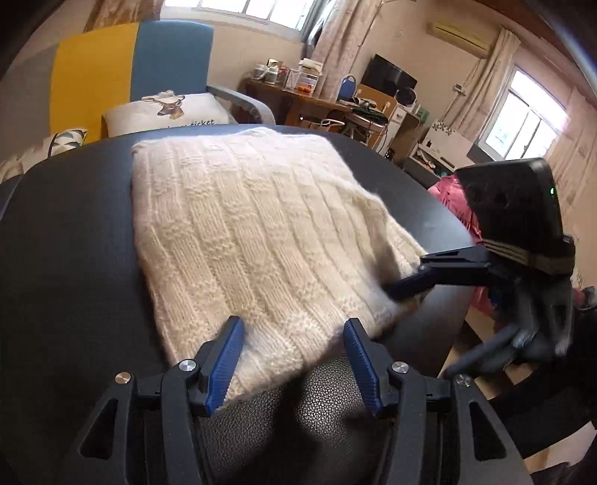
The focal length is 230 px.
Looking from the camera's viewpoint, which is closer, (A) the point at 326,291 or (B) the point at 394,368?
(B) the point at 394,368

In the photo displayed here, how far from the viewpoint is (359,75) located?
5.775ft

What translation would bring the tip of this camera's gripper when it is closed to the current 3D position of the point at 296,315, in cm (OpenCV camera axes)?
(0.1, -0.2, 0.0)

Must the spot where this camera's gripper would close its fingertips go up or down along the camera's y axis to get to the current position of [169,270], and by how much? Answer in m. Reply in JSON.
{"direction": "up", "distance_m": 0.028}

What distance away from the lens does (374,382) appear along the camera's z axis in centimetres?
7.3

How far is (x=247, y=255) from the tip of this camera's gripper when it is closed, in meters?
0.047

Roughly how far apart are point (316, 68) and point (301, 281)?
1693 mm

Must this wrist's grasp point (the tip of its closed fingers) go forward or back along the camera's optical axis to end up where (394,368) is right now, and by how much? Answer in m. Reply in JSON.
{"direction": "back", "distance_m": 0.054}

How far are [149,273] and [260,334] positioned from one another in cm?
7.6

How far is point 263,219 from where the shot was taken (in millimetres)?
149

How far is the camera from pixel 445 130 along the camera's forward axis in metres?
2.064

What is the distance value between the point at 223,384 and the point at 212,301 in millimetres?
52

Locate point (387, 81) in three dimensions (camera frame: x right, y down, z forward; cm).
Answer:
(104.0, -198.7, 185.2)

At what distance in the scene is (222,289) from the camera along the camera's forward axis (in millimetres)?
126

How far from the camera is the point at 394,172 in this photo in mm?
555

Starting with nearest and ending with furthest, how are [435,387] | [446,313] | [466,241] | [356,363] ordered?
[435,387] → [356,363] → [446,313] → [466,241]

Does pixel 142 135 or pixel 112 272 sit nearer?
pixel 112 272

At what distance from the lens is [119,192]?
207 millimetres

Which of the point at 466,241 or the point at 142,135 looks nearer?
the point at 142,135

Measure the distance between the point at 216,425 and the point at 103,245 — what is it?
0.183 metres

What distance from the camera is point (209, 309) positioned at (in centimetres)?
11.8

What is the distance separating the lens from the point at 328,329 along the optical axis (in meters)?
0.131

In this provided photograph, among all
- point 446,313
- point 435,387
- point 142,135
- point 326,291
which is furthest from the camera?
point 142,135

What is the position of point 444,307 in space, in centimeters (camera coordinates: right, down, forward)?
(19.5, 6.3, 24.8)

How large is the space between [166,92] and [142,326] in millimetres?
1025

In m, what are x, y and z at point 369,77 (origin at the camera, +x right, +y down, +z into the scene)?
(0.803, -1.950, 1.799)

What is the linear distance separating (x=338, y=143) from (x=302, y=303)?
561 millimetres
